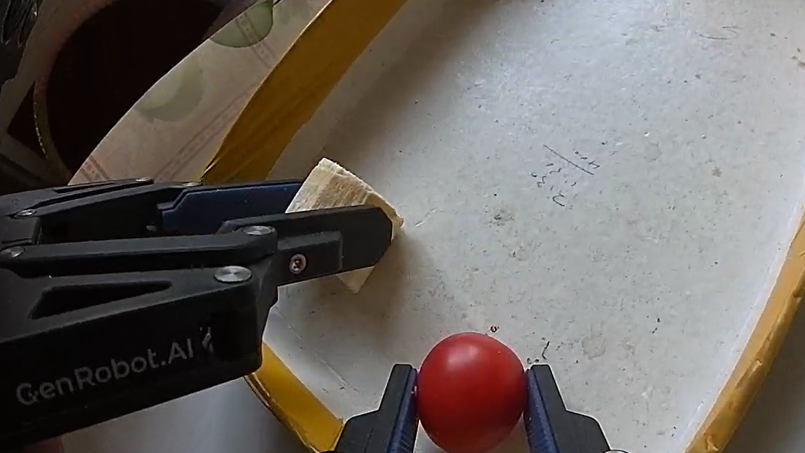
width of the small red tomato at (474,388) ... 1 inch
the small red tomato at (474,388) z distance from camera ... 4 inches
the pale cut chunk at (331,186) range from camera ... 5 inches
